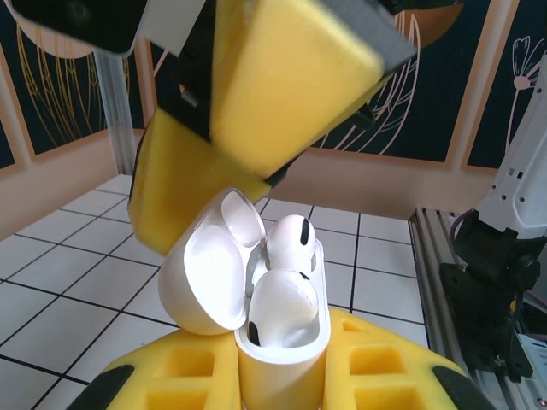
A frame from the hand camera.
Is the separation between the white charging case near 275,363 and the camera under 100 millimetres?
Yep.
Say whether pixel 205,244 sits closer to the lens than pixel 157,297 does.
Yep.
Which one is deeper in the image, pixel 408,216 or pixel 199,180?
Between pixel 408,216 and pixel 199,180, the one that lies farther from the camera is pixel 408,216.
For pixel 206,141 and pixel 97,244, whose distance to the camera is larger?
Of pixel 206,141 and pixel 97,244, the camera is farther from pixel 97,244.
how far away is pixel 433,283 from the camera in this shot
The scene depth at pixel 433,283 is 529 millimetres.
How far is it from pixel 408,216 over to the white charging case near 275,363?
The actual distance between pixel 408,216 and the white charging case near 275,363 is close to 771 millimetres.
